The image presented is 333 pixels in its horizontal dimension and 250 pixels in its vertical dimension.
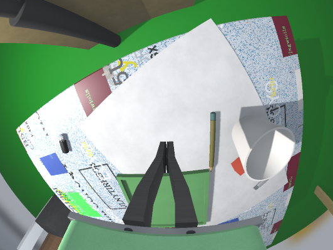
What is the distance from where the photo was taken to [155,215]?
0.337 meters

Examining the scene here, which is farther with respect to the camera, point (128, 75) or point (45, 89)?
point (45, 89)

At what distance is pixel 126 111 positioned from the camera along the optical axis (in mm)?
237

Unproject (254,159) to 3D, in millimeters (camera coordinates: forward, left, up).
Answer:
(213, -146, -62)

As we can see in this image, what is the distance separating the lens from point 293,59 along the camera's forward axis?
0.598ft

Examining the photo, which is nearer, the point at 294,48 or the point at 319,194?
the point at 294,48

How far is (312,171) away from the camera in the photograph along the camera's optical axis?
3.822 feet

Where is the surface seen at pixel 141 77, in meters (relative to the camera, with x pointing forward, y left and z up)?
(0.216, 0.040, 0.072)

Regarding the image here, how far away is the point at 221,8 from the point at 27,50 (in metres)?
1.715

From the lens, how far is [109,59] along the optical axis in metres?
0.855

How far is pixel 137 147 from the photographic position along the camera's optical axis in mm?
262

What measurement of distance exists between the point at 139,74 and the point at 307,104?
147.0 centimetres

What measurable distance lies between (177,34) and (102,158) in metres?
0.822

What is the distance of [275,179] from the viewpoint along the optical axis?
288 millimetres

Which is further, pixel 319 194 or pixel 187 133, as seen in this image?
pixel 319 194

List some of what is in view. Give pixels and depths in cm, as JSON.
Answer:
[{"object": "cup", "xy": [265, 150], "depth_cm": 21.1}, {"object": "plug", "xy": [63, 143], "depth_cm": 26.1}, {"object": "block", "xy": [237, 166], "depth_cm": 24.6}, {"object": "pen", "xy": [212, 139], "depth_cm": 23.9}, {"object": "tray", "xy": [167, 198], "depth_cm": 30.7}]

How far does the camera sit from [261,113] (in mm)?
225

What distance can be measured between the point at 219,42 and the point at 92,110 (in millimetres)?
243
